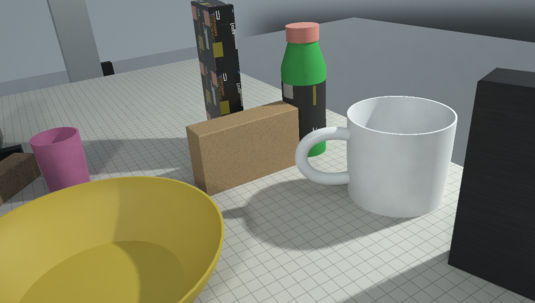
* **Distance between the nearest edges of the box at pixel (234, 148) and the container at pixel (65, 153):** 3.9 inches
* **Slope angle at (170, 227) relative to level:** 44 deg
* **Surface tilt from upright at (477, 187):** 0 deg
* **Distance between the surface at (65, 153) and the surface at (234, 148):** 5.7 inches
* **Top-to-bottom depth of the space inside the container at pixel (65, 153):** 1.9 inches
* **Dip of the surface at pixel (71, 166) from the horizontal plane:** 87 deg
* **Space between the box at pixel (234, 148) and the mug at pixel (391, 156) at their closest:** 1.8 inches
